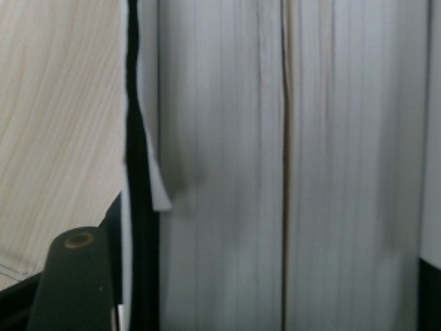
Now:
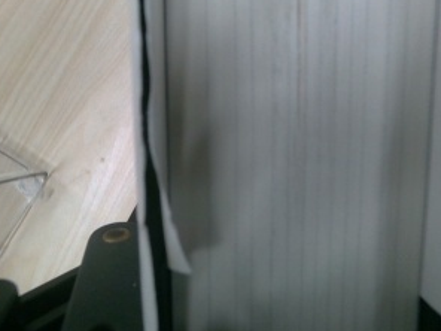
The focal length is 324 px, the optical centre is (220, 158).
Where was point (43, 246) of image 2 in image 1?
out of view
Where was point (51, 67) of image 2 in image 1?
[66, 194]
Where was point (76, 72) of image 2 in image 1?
[90, 194]
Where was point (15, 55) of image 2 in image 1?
[33, 189]
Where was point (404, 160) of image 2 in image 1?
out of view
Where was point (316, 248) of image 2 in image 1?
out of view
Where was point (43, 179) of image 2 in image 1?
hidden
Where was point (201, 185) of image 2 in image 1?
out of view
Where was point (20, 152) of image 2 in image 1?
hidden
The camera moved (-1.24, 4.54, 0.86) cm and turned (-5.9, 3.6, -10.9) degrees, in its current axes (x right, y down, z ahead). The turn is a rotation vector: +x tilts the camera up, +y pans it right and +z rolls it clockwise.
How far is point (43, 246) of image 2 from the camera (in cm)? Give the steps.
Match in image 1: out of view, so can't triangulate
Depth by eye ≈ 24.9 cm
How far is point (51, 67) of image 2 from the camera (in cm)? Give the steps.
Match in image 1: (66, 194)
Lens distortion: small
Without the rotation = (66, 194) rotated by (5.9, -3.6, 10.9) degrees = (40, 129)
Disparity in y = 129 - 67 = 62 px
Pixels from centre = 129 - 158 = -29 px
Depth = (focal length × move down - pixels from centre × move ahead) / disparity = (324 × 4.54 - (-29) × 0.86) / 62 = (1470.96 - (-24.94)) / 62 = 1495.9 / 62 = 24.1 cm
